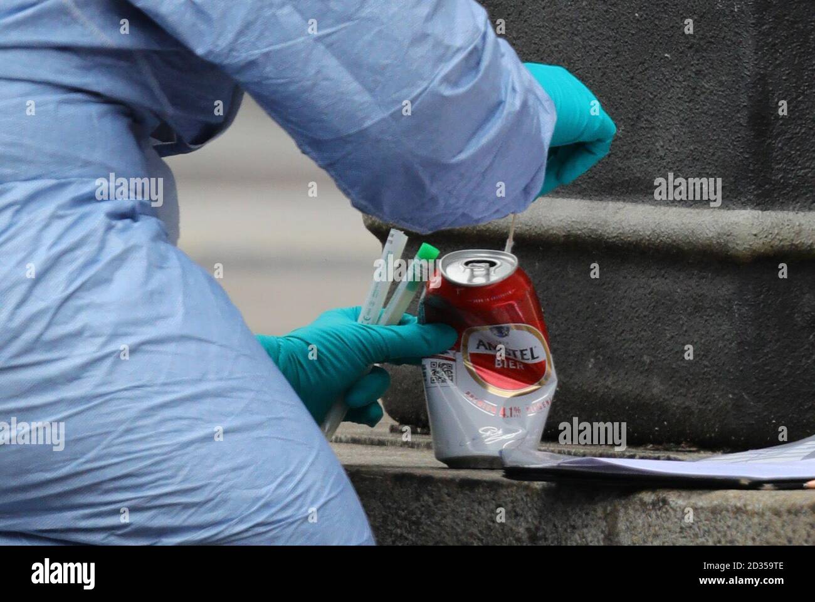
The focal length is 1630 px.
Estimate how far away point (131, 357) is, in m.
0.849
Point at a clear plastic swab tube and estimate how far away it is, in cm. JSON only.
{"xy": [370, 315], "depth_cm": 111.5}
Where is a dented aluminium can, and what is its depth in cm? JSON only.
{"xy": [486, 359], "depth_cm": 106.2}
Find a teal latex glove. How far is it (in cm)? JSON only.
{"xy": [350, 358], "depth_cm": 107.3}
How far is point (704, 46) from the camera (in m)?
1.226
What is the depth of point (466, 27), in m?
0.905
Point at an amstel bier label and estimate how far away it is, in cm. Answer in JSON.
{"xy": [507, 358], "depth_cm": 105.8}
